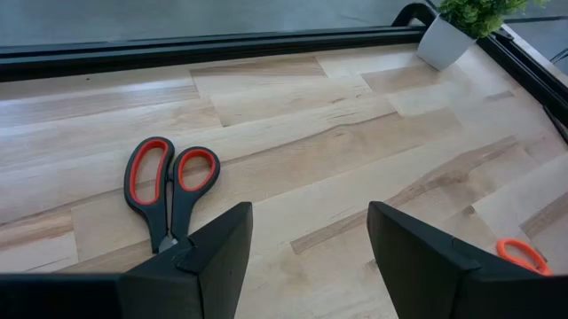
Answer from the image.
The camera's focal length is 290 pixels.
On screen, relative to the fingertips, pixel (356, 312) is lower.
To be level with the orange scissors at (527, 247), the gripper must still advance 6.5 inches.
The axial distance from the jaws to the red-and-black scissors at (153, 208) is 3.9 inches.
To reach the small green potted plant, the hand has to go right.
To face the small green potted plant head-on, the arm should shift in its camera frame up.
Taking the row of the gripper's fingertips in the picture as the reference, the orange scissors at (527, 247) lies below it.
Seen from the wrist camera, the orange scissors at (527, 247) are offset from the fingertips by 10.0 inches right.
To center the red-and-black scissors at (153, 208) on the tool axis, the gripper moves 4.5 inches left and 2.1 inches down.
